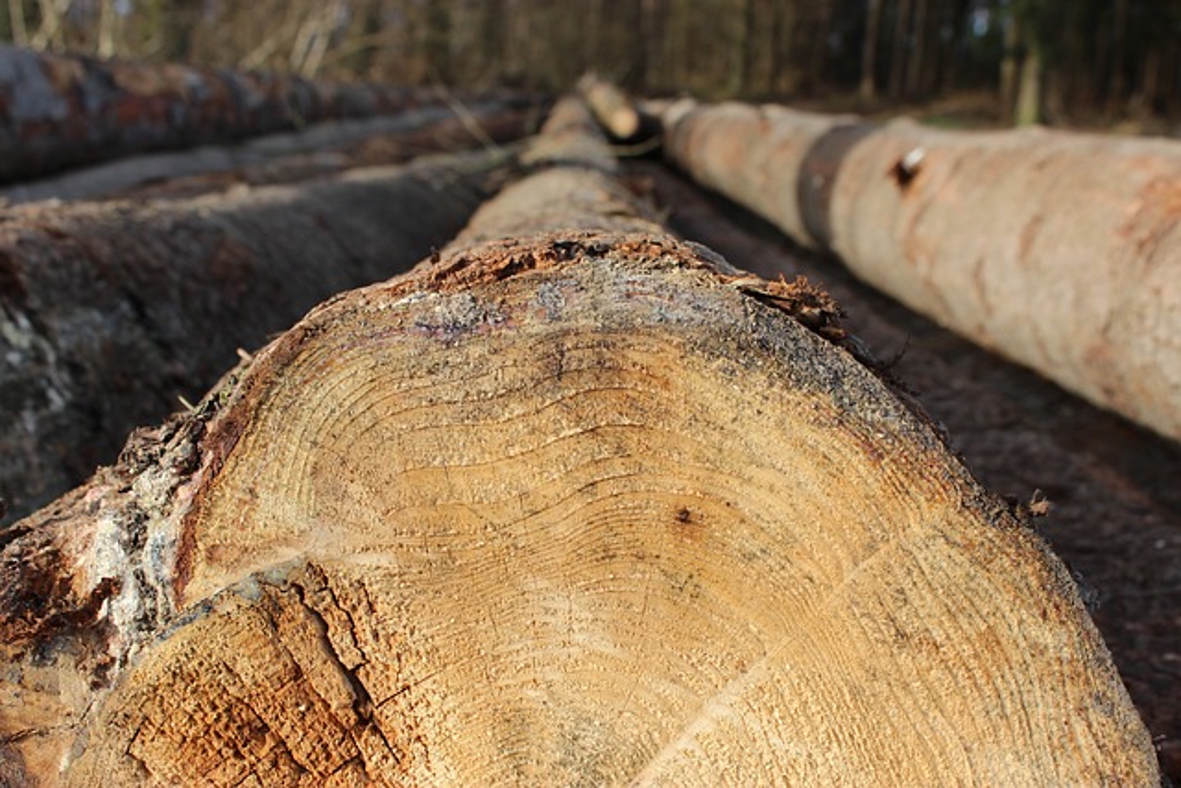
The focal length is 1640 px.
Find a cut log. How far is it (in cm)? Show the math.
Pixel: (984, 235)
Edges: (674, 120), (1180, 312)
Size in the image = √((1180 − 674)² + (312 − 120)²) = 541 px
Actual size ≈ 110.0 cm
Distance = focal length × actual size / size in the image = 1640 × 110.0 / 541 = 333.5 cm
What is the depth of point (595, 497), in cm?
238.3
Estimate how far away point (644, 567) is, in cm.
238.7
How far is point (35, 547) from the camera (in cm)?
247.1
